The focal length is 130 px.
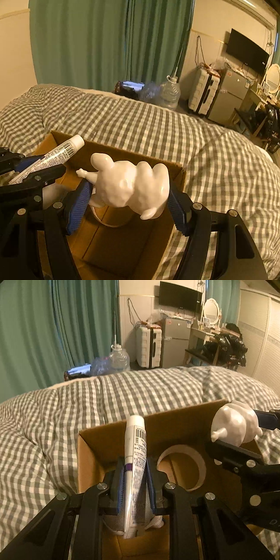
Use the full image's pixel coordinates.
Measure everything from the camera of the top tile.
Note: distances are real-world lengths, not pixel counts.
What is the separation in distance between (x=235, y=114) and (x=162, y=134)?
1381 millimetres

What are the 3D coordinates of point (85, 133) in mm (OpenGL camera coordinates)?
(-131, 16, -304)

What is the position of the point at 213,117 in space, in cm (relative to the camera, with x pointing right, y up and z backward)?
(103.4, 32.5, -164.8)

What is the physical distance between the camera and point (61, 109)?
374 millimetres

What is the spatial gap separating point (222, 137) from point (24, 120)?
54.6 centimetres

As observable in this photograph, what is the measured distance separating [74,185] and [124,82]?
2083 mm

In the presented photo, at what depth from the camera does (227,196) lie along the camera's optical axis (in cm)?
19.0

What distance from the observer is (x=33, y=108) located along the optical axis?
331 millimetres

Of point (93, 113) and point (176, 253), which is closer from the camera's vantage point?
point (176, 253)

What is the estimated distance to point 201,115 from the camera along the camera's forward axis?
1708 millimetres

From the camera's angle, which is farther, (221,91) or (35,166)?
(221,91)

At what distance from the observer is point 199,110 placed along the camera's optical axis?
165.5cm

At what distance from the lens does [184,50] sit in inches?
60.83

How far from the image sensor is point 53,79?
77.7 centimetres

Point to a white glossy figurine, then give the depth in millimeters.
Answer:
[130,185], 94 millimeters

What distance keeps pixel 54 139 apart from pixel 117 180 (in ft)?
0.55

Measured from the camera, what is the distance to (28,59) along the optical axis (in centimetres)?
45.2

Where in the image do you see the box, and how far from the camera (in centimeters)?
(177, 172), 16.2 centimeters

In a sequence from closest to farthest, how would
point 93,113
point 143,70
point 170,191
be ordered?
point 170,191, point 93,113, point 143,70
